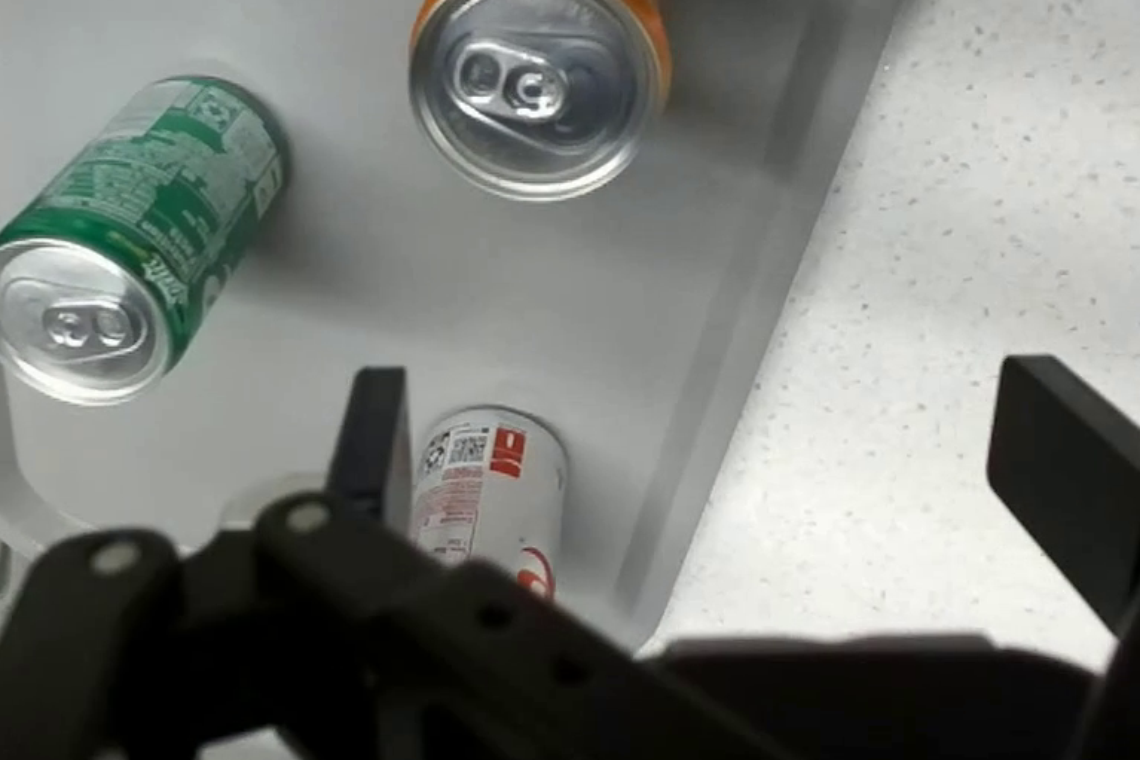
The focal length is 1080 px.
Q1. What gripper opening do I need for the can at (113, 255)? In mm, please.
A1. 54 mm

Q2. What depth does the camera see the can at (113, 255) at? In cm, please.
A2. 27.4 cm

